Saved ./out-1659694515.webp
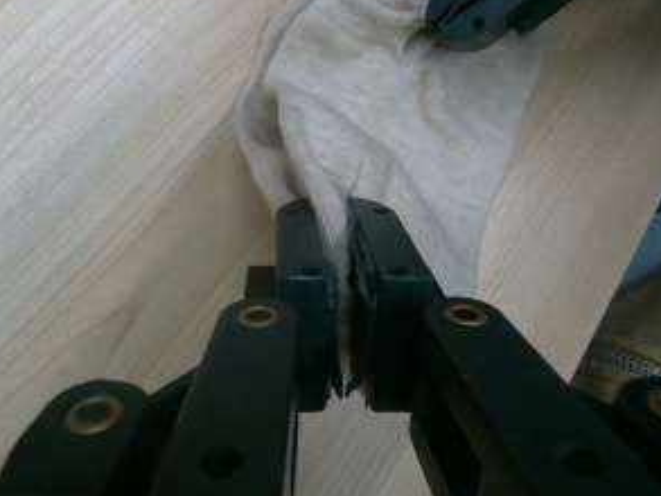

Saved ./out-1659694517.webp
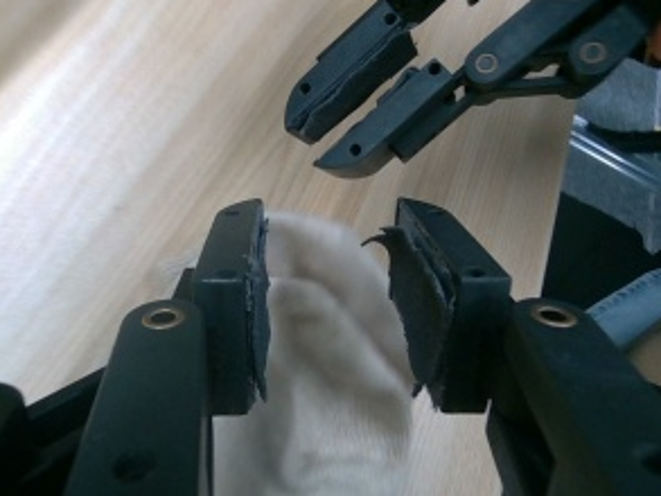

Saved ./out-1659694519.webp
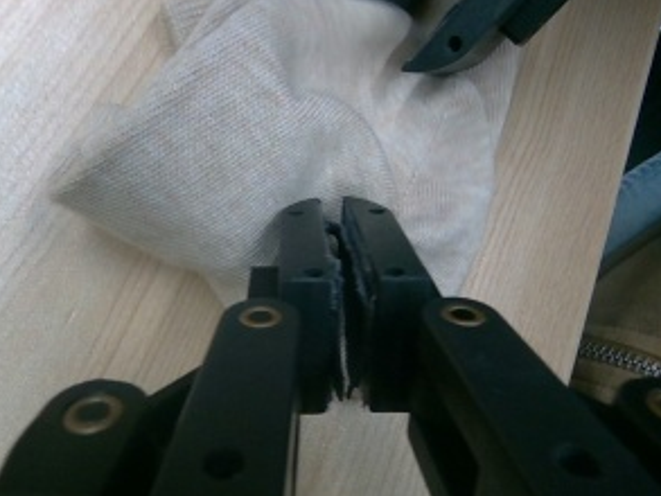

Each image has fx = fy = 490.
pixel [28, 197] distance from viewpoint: 10 cm
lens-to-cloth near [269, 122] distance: 9 cm
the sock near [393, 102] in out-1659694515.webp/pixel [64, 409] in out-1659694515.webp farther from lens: The sock near [393, 102] in out-1659694515.webp
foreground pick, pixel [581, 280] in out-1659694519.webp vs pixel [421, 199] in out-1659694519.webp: Pixel [421, 199] in out-1659694519.webp
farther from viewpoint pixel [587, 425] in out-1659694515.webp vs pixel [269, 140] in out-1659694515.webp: Pixel [269, 140] in out-1659694515.webp
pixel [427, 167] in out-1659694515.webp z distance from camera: 16 cm
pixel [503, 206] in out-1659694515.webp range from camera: 17 cm
